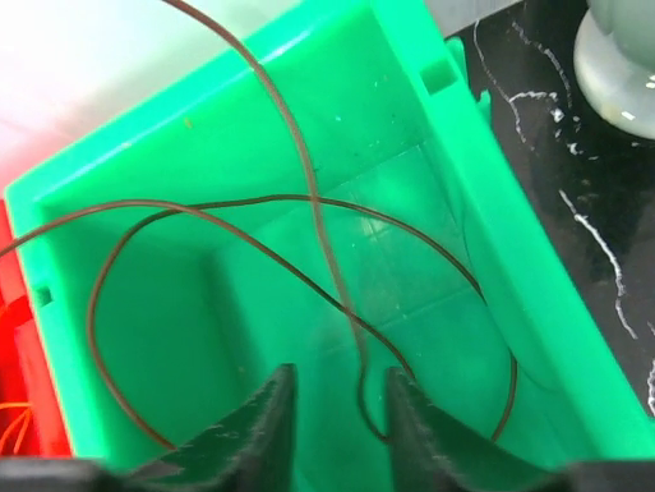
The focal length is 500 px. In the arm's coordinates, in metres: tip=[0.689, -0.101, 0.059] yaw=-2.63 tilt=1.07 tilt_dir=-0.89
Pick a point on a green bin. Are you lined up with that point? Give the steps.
Green bin: pixel (201, 318)
Where the gripper would land, going straight down: (367, 380)
Gap right in the picture ~ -0.059 m
Gap up in the picture ~ 0.024 m
Picture right, in the arm's axes = (cos(yaw), sin(yaw)) = (cos(-2.63), sin(-2.63)) = (-0.872, -0.490)
Picture up, in the arm's axes = (-sin(yaw), cos(yaw)) = (0.490, -0.872)
Move = gap right * picture right + gap up * picture up = -0.059 * (-0.872, -0.490) + 0.024 * (0.490, -0.872) = (0.063, 0.008) m
New position = tip + move = (0.689, -0.101) + (0.063, 0.008) = (0.752, -0.093) m
Distance to move = sqrt(0.063**2 + 0.008**2) = 0.064 m
Lined up (within 0.02 m)? 0.064 >= 0.02, so no
